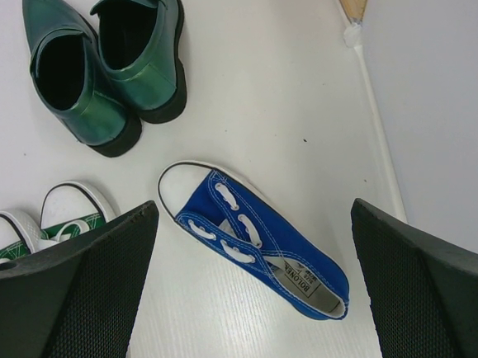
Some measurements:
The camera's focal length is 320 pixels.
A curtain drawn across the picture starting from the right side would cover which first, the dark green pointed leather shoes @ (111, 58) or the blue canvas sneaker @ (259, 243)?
The blue canvas sneaker
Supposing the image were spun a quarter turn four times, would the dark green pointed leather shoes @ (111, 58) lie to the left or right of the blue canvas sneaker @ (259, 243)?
Left
